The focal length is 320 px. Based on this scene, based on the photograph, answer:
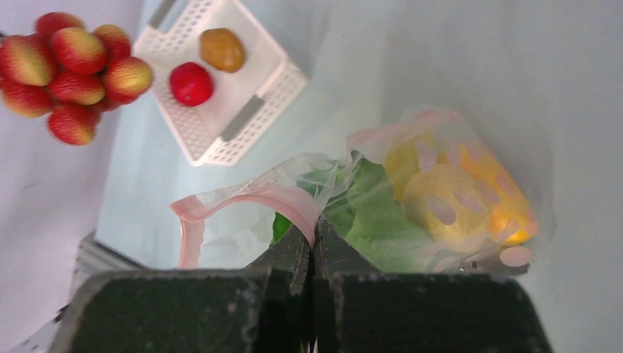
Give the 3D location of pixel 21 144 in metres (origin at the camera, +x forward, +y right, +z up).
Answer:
(0.605, -0.565, 0.064)

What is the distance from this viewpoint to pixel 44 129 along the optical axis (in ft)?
2.066

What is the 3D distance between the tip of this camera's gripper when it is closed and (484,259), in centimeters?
25.0

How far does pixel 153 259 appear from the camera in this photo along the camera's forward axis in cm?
61.2

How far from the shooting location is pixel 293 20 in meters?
0.508

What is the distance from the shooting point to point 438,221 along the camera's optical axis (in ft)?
0.878

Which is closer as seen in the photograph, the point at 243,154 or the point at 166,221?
the point at 243,154

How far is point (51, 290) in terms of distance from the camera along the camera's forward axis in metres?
0.700

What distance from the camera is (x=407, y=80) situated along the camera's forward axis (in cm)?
41.1

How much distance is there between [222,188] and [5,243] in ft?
1.580

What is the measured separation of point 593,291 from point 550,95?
7.96 inches

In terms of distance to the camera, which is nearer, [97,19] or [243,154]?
[243,154]

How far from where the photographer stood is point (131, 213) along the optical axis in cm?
65.8

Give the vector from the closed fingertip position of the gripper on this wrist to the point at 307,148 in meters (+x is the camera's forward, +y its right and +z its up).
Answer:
(0.322, -0.009, 0.061)

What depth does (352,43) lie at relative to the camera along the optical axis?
0.454 m

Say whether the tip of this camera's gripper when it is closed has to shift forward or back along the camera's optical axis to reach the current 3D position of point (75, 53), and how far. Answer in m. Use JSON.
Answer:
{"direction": "forward", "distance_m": 0.107}

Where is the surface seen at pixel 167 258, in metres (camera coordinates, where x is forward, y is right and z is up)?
(0.591, -0.275, -0.151)

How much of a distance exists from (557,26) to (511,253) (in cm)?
24.9

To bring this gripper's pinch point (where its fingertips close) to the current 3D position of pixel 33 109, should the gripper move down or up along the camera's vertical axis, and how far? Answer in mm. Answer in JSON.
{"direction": "up", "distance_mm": 72}

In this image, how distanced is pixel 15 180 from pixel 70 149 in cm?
10.9

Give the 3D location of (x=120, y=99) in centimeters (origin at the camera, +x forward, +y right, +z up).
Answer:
(29.6, -18.3, 7.4)

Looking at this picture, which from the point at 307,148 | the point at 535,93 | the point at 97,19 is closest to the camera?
the point at 535,93

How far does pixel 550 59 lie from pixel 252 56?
419 mm

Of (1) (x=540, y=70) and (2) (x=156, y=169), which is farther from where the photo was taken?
(2) (x=156, y=169)

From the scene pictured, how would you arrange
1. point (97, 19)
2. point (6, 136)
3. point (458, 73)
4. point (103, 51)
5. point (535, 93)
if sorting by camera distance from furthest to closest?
point (97, 19) > point (6, 136) > point (458, 73) > point (535, 93) > point (103, 51)

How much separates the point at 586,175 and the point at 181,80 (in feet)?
1.835

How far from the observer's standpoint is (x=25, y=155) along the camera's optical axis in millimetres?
612
